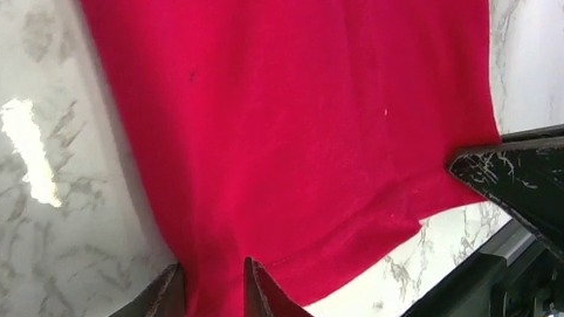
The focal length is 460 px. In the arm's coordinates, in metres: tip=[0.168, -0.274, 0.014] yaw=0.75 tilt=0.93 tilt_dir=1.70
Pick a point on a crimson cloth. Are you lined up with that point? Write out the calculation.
Crimson cloth: at (297, 77)
Going straight down, the gripper lands at: (203, 271)
Gap right in the image ≈ 0.044 m
Gap up in the image ≈ 0.065 m
Image right, in the arm's axes = (cos(yaw), sin(yaw)) = (cos(0.75), sin(0.75)) = (0.732, 0.682)
Image up, in the arm's axes = (-sin(yaw), cos(yaw)) = (-0.682, 0.732)
Move = gap right × image right + gap up × image up = 0.044 × (0.732, 0.682) + 0.065 × (-0.682, 0.732) = (-0.012, 0.078) m
Target = tip + move = (0.168, -0.274) + (-0.012, 0.078) = (0.156, -0.196) m
Length of the move = √((-0.012)² + 0.078²) = 0.079 m
Lined up (within 0.02 m)? 0.079 ≥ 0.02, so no
